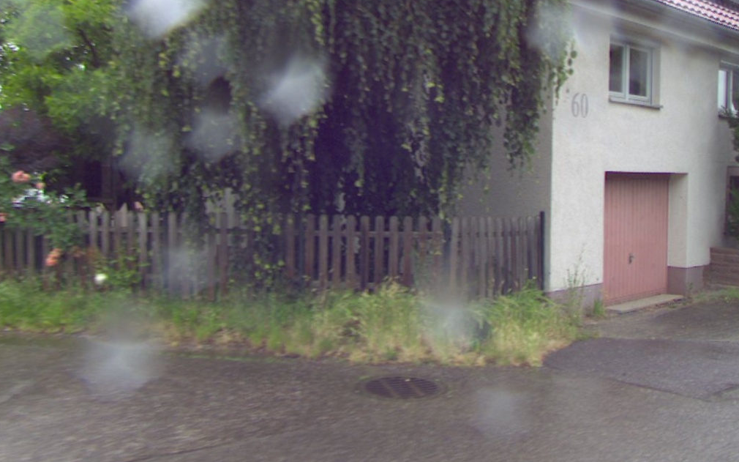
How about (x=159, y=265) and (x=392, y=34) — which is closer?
(x=392, y=34)

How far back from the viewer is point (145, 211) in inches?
340

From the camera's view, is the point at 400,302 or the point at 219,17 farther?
the point at 400,302

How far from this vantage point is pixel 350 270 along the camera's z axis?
821cm

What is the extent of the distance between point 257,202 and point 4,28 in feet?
16.9

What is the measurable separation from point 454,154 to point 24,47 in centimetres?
614

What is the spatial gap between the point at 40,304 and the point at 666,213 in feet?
30.3

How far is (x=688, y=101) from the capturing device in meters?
11.4

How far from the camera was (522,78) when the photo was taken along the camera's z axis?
24.2 ft

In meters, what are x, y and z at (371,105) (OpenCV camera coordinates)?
(0.02, -1.40, 8.37)

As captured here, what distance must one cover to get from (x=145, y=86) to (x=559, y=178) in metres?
5.07

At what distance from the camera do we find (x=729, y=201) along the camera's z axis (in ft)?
40.9

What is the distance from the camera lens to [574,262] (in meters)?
9.45

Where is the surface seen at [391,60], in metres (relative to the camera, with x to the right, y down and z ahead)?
(0.21, -1.51, 6.62)

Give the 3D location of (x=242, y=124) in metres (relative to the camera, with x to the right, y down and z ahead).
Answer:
(-1.33, -1.07, 7.53)

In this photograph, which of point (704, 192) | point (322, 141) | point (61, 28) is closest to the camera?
point (322, 141)

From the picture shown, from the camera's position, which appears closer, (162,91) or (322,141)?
(162,91)

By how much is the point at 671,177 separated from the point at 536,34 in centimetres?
557

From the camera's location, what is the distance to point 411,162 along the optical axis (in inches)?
315

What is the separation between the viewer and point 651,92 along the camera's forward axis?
10.9 meters

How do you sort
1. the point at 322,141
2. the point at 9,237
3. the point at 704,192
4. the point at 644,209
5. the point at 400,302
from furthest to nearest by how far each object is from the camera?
1. the point at 704,192
2. the point at 644,209
3. the point at 9,237
4. the point at 322,141
5. the point at 400,302

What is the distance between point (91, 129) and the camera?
10812 mm

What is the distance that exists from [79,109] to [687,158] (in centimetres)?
932
